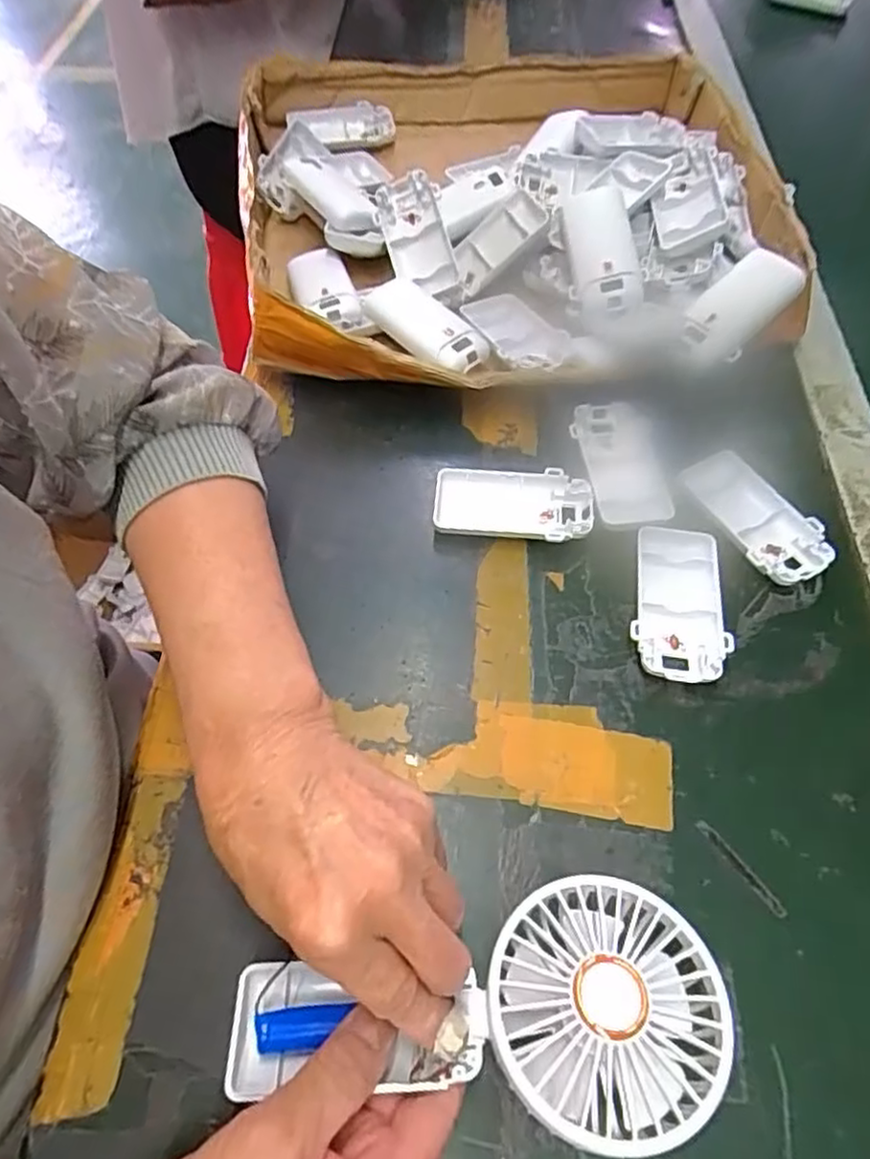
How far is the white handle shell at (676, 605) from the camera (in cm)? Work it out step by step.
Edge pixels: (684, 530), (684, 684)
Real span ≈ 8.7 cm
Span in the image = 684 − 530 = 154 px
Focal length ≈ 670 px
Distance from the camera = focal length × real span / span in the image = 670 × 8.7 / 154 = 37.9 cm
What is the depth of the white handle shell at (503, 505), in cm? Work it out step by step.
Edge pixels: (433, 505), (593, 505)
Real span ≈ 9.9 cm
Span in the image = 593 − 433 = 160 px
Distance from the camera = focal length × real span / span in the image = 670 × 9.9 / 160 = 41.5 cm
